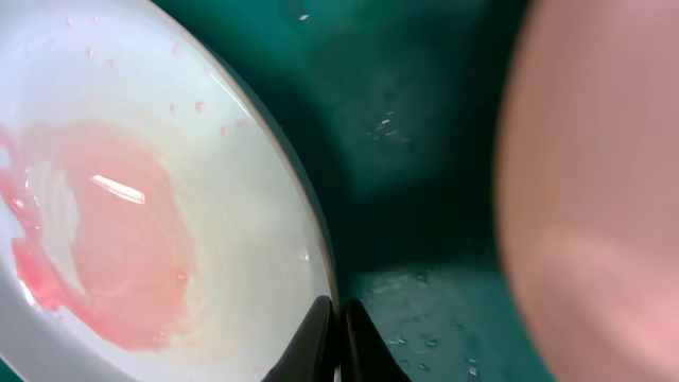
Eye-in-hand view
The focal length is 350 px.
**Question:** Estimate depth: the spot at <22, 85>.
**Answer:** 12.0 centimeters

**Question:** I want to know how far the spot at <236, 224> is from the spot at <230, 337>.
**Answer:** 4.7 centimeters

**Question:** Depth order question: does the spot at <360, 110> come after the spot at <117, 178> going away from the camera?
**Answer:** no

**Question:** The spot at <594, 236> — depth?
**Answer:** 8.5 centimeters

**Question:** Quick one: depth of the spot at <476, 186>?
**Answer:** 9.0 centimeters

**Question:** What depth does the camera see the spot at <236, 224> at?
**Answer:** 11.0 centimeters

